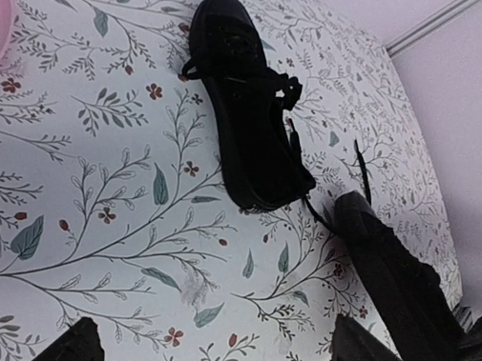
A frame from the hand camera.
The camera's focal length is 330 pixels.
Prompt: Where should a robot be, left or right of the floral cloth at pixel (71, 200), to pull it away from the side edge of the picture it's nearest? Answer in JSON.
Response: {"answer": "right"}

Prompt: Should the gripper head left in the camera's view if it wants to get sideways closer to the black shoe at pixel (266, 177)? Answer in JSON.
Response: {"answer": "no"}

